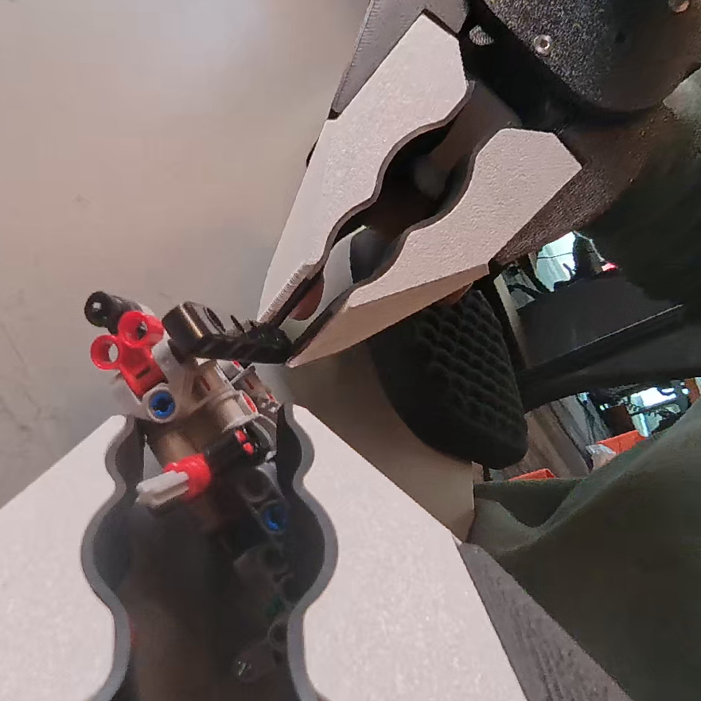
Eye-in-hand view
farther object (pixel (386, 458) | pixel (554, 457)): pixel (554, 457)
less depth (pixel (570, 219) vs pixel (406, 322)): pixel (570, 219)
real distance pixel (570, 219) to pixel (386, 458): 128 millimetres
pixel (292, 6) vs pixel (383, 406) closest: pixel (383, 406)
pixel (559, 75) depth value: 218 millimetres
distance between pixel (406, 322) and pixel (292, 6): 226 millimetres
